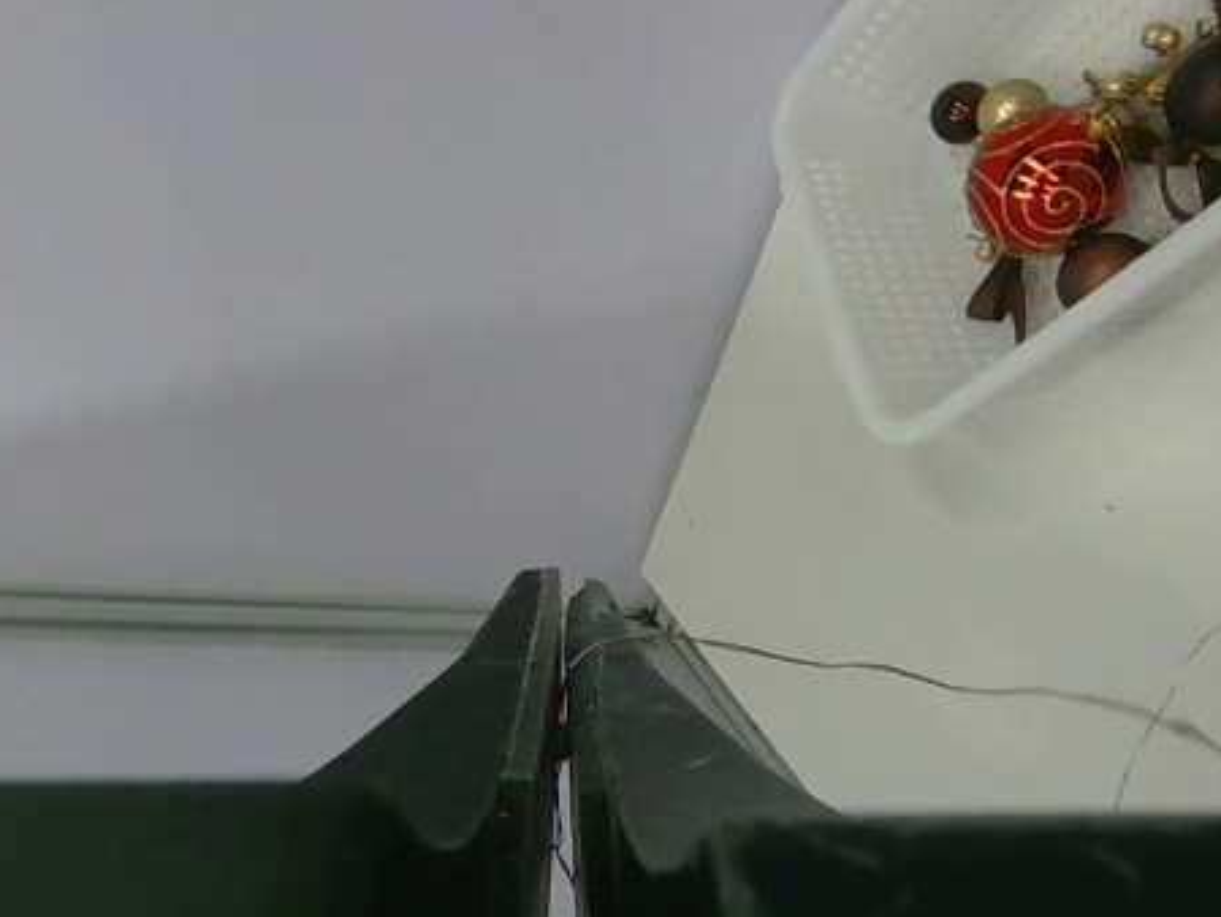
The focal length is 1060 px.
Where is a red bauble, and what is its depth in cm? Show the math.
Location: (1045, 177)
Edge pixels: (1009, 125), (1073, 232)
Span in the image = √((1073 − 1009)² + (232 − 125)²) = 125 px
Real span ≈ 6.3 cm
Distance from the camera = focal length × real span ÷ span in the image = 1060 × 6.3 ÷ 125 = 53.4 cm
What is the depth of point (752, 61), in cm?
77.0
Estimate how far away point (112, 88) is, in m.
0.630
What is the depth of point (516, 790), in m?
0.084
